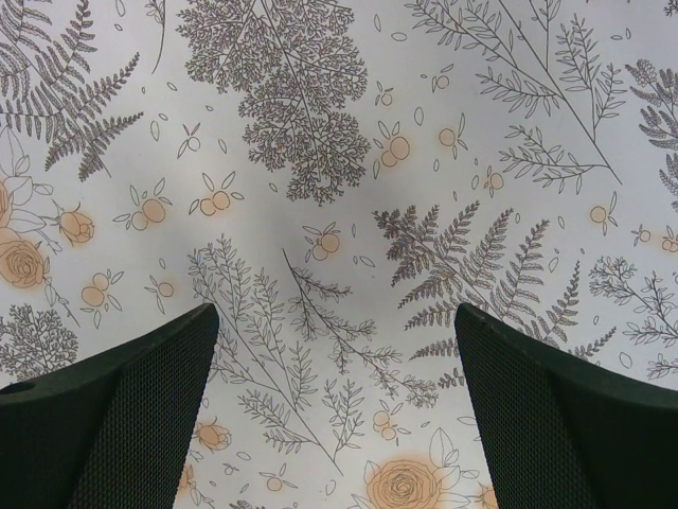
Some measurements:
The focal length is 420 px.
depth offset the surface at 548,81 relative to the surface at 120,468: 11.8 centimeters
depth offset the surface at 618,247 relative to the surface at 70,422: 14.7 centimeters
dist the surface at 548,81 to the surface at 266,15: 14.1 centimeters
measured distance the surface at 618,247 to the surface at 70,422: 24.3 centimeters
the surface at 212,242 depth from viewpoint: 22.1 centimeters
camera-to-surface at 167,145 distance: 21.3 centimeters
the surface at 266,15 distance from lens: 20.0 centimeters
the surface at 120,468 ↔ the surface at 167,145 distance: 16.9 centimeters
